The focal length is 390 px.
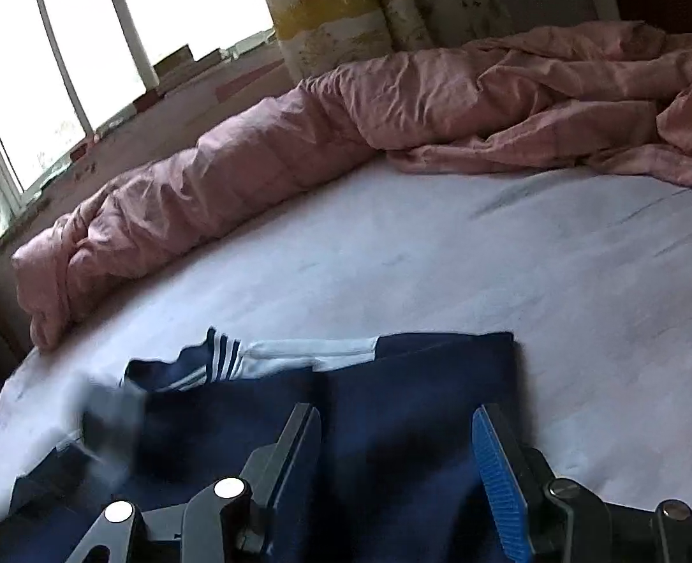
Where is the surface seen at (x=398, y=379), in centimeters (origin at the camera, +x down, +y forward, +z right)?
(6.3, 24.9, 3.3)

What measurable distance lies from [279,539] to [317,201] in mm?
650

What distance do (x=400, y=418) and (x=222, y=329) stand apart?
0.936ft

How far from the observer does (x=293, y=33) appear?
802mm

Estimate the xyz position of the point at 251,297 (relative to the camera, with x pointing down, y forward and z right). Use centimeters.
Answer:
(1.8, 48.3, -11.8)

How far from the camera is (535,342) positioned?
0.814 feet

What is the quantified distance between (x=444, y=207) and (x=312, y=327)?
227mm

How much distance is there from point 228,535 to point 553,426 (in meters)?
0.195

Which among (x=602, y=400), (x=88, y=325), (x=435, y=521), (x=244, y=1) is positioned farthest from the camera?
(x=244, y=1)

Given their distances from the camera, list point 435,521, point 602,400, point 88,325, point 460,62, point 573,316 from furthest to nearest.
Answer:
point 88,325 > point 460,62 > point 573,316 > point 602,400 > point 435,521

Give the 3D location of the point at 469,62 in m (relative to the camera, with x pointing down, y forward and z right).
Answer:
(-0.364, 0.551, 0.188)

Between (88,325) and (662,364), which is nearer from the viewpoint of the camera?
(662,364)

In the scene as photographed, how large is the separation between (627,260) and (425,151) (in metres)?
0.387

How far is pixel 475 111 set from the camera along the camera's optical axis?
51.8 centimetres

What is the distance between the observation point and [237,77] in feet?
2.995

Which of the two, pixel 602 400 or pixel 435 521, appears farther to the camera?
pixel 602 400

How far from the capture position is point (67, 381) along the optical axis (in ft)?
1.796

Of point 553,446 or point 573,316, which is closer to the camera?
point 553,446

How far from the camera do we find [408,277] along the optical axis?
37.8 centimetres

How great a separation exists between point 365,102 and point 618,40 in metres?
0.445

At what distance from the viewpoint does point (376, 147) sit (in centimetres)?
68.2

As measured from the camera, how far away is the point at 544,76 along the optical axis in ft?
1.469

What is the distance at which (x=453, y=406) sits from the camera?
21.7 centimetres
